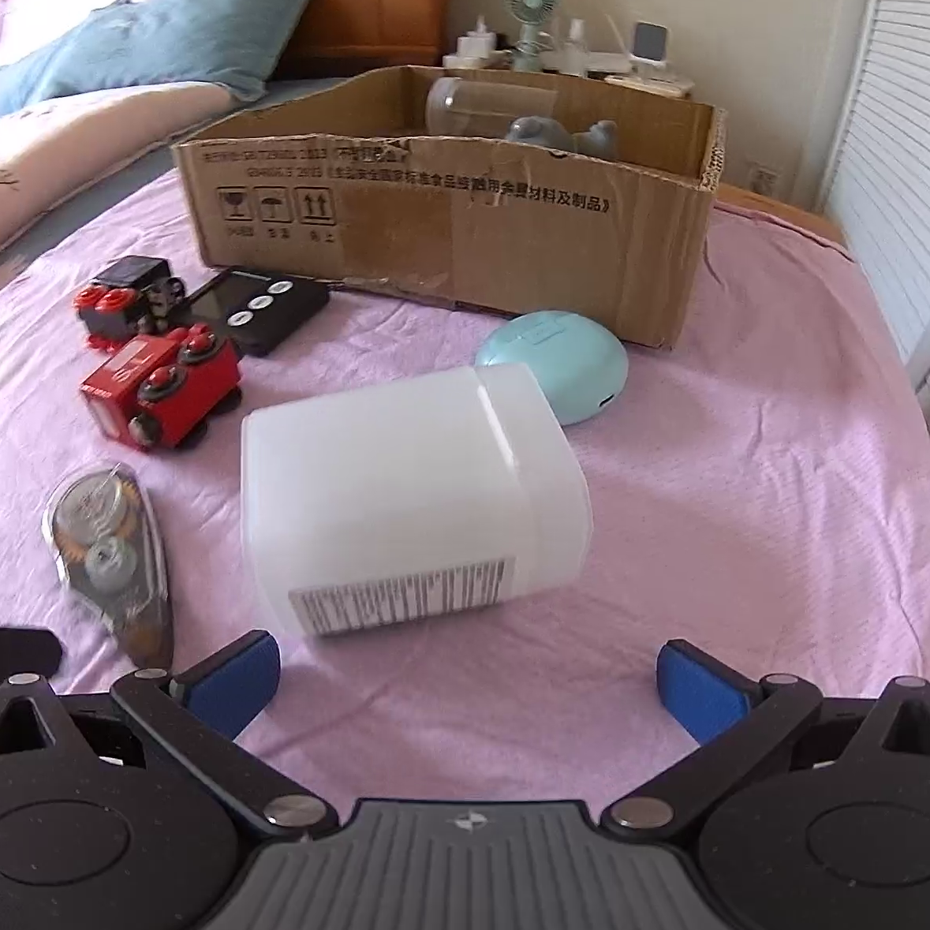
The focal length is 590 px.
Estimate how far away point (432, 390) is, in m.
0.158
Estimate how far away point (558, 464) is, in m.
0.141
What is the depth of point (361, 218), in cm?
22.9
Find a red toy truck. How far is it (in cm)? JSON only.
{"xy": [155, 392], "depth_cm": 17.9}
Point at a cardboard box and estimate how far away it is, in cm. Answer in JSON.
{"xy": [330, 186], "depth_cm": 22.1}
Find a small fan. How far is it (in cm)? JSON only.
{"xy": [531, 11], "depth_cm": 80.9}
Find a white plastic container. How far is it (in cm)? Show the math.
Pixel: (439, 492)
Opposite edges: (242, 533), (578, 465)
Size in pixels = √((578 - 242)² + (533 - 465)²) = 343 px
True size ≈ 8.2 cm
Depth = focal length × true size / size in pixels = 590 × 8.2 / 343 = 14.1 cm
